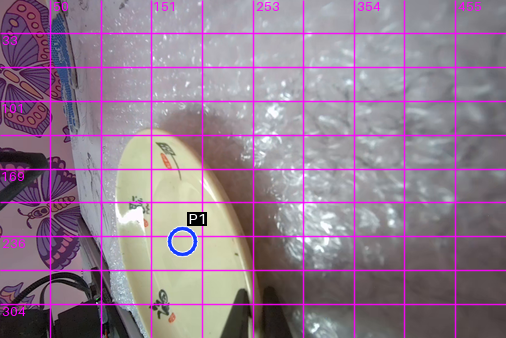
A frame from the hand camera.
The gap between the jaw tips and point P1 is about 7.1 centimetres.
